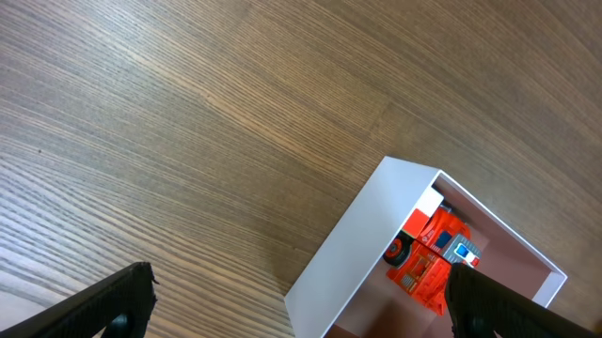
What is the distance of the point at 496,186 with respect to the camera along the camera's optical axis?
1.203 feet

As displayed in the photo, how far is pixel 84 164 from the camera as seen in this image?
264mm

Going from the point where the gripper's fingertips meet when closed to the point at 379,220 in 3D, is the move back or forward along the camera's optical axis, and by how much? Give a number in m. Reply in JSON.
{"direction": "forward", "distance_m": 0.172}

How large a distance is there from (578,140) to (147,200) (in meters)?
0.511

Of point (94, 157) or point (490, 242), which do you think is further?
point (490, 242)

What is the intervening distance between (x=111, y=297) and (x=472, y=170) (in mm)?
375

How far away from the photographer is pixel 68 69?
251 mm

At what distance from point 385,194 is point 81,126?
274mm

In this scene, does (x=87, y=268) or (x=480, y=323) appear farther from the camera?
(x=87, y=268)

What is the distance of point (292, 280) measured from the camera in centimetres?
32.6

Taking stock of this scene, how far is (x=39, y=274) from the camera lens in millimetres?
271

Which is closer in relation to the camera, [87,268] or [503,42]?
[87,268]

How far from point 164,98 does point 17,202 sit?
15.2 centimetres

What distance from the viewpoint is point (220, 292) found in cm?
31.1

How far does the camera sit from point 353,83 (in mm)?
307

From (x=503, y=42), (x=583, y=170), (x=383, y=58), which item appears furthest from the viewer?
(x=583, y=170)

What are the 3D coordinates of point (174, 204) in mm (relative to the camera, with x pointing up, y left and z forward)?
(-32, 120, 287)

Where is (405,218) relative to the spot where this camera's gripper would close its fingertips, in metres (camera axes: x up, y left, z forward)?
(-0.005, -0.083, 0.144)

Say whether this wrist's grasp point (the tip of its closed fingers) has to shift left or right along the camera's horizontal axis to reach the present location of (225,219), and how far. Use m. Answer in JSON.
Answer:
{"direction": "left", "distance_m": 0.074}

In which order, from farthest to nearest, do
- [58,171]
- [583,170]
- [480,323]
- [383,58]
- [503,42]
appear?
1. [583,170]
2. [503,42]
3. [383,58]
4. [58,171]
5. [480,323]

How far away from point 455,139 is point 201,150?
0.899 feet

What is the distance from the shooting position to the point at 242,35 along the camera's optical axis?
27.7 centimetres

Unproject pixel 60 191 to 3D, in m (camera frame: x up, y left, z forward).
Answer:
(-0.019, 0.210, 0.264)

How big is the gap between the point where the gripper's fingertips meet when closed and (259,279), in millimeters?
240

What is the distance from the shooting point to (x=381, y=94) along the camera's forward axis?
315mm

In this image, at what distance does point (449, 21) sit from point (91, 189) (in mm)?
387

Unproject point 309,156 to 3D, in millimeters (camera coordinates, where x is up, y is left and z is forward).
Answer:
(14, -8, 309)
